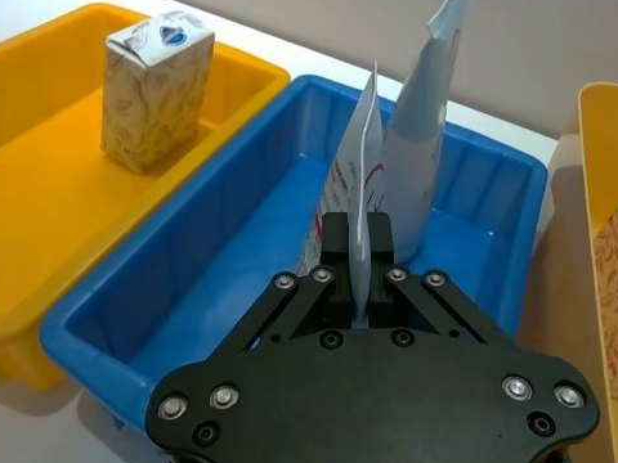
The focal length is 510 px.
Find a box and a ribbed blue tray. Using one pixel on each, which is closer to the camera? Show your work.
Box: pixel (160, 55), depth ≈ 27.7 cm
Ribbed blue tray: pixel (160, 302), depth ≈ 25.1 cm
Compare the depths: 25.1 < 27.7
Closer: ribbed blue tray
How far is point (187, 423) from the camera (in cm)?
10.0
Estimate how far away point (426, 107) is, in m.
0.228
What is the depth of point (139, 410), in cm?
17.0
